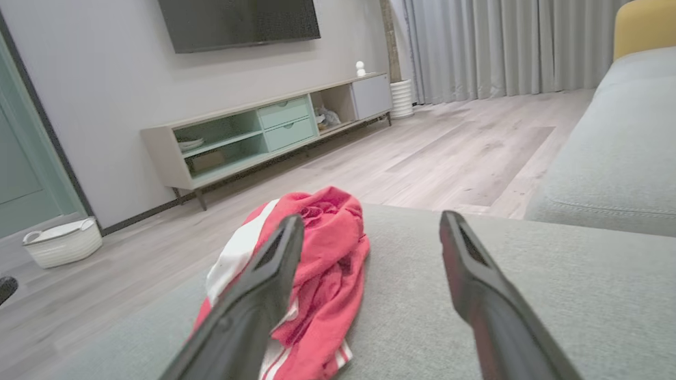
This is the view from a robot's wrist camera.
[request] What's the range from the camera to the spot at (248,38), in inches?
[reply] around 93.3 inches
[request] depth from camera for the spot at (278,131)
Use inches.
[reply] around 90.7 inches
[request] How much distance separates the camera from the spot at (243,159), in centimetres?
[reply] around 223.3 centimetres
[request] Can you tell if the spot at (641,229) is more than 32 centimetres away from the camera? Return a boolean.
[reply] true
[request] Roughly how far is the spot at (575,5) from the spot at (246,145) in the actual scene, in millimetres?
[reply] around 2976 millimetres
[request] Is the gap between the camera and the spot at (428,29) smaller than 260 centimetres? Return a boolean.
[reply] false
